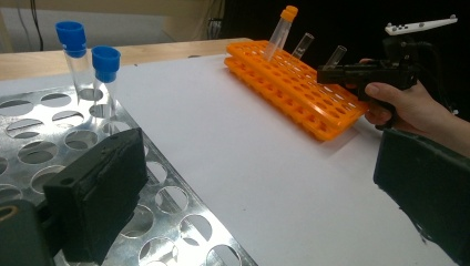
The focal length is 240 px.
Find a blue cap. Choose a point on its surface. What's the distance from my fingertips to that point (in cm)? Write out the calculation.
Where the fingertips would meet: at (256, 146), depth ≈ 11.2 cm
Blue cap: at (104, 54), depth ≈ 15.2 cm
Ahead = object depth - fingertip depth = 15.2 - 11.2 = 4.0 cm
Right of the fingertips ≈ -9.3 cm
Down from the fingertips ≈ -5.6 cm
Straight-line distance = sqrt(ahead^2 + right^2 + down^2) = sqrt(4.0^2 + (-9.3)^2 + (-5.6)^2) = 11.6 cm
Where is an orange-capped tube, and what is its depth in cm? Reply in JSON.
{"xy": [278, 39], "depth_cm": 39.6}
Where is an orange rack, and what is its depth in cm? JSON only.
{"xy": [322, 106], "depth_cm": 35.6}
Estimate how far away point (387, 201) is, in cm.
30.8
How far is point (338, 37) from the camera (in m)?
1.038
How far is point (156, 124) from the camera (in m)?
0.291
